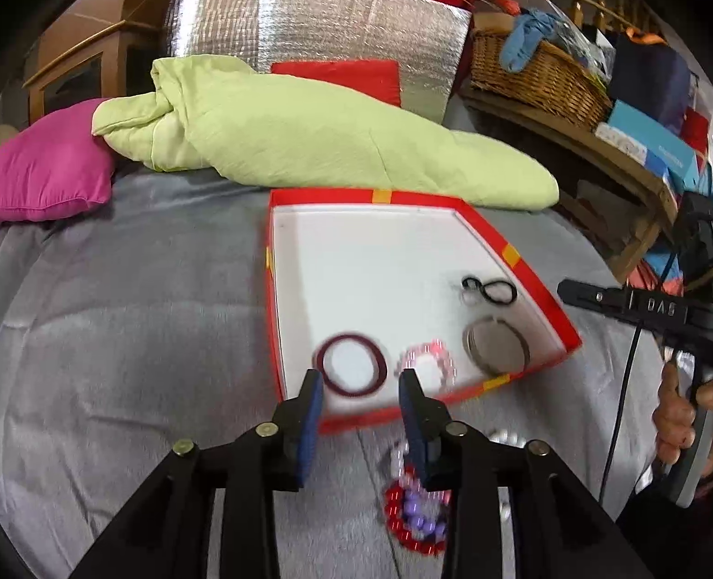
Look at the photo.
Q1. For this image, is the camera closer to the red-rimmed box at pixel (518,262) or not, when compared with the spot at pixel (171,356)? (Y/N)
A1. N.

Q2. Can you see whether the spot at pixel (164,238) or the rolled light-green quilt at pixel (313,134) is farther from the camera?
A2. The rolled light-green quilt at pixel (313,134).

Q3. Note to self: check how much farther the spot at pixel (289,155) is from the camera than the spot at pixel (303,527). Report lengths in cm.
A3. 22.8 cm.

Q4. How much more depth does the spot at pixel (533,248) have than the spot at pixel (295,123)? Report lengths in cm.
A4. 6.8 cm.

Q5. Need depth of the spot at pixel (437,514) from the camera. Report lengths in cm.
A5. 12.4 cm.

Q6. How far does the red-rimmed box at pixel (518,262) sit from the spot at pixel (295,123)? Report lengths in cm.
A6. 32.7 cm.

Q7. Based on this photo, what's the distance between the spot at pixel (164,238) and the rolled light-green quilt at pixel (313,134)? Report lengths in cm.
A7. 23.2 cm.

